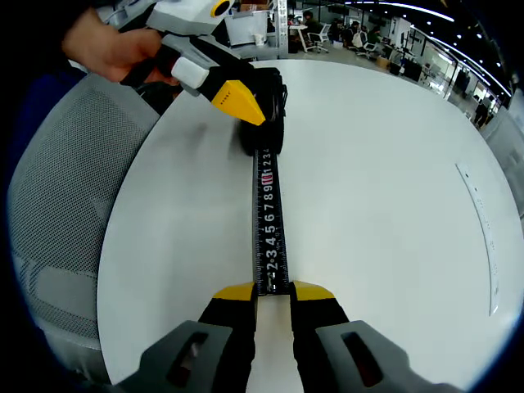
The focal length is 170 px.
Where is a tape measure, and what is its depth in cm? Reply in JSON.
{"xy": [272, 277], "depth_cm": 11.4}
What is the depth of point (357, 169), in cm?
17.6
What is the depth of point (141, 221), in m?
0.162
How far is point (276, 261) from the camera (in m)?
0.120
